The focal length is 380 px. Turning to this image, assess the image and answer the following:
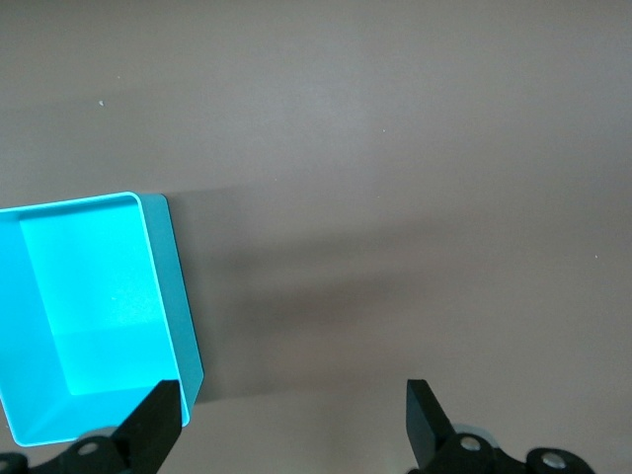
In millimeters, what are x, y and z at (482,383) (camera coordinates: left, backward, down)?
(-262, -610, 229)

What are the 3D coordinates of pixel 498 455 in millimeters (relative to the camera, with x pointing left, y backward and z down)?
(-48, -101, 57)

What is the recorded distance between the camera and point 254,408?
24.43 inches

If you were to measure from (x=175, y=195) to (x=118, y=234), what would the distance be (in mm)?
106

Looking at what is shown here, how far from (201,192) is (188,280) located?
0.448 ft

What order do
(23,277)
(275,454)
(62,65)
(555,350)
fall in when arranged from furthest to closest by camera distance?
(275,454) → (555,350) → (23,277) → (62,65)

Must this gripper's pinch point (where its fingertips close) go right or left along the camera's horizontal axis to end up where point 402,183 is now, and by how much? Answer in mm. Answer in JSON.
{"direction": "right", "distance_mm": 129}

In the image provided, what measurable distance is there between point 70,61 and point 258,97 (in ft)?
0.84

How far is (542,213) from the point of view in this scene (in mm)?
553

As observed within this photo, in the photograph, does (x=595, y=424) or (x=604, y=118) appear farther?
(x=595, y=424)

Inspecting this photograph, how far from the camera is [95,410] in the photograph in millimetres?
572

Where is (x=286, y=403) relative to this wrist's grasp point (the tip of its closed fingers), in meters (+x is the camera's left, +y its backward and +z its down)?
(0.042, -0.454, 0.200)

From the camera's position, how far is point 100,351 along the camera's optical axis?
59.7 cm

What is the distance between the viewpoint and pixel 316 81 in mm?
517

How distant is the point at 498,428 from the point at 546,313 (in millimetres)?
209

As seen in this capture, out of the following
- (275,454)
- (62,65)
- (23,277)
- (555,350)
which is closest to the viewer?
(62,65)

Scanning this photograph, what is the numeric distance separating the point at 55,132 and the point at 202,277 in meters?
0.29

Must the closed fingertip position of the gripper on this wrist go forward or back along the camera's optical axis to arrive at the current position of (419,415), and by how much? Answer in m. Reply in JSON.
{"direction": "back", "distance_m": 0.035}

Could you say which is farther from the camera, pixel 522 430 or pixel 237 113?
pixel 522 430

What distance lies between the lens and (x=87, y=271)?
0.57m

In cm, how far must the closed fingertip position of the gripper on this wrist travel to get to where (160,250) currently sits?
38.9

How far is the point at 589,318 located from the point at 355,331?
0.36 meters

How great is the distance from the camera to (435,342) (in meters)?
0.60

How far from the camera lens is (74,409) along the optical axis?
579 mm

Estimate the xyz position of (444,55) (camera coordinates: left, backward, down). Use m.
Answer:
(-0.169, -0.510, -0.249)

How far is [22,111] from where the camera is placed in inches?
20.66

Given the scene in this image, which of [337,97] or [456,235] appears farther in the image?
[456,235]
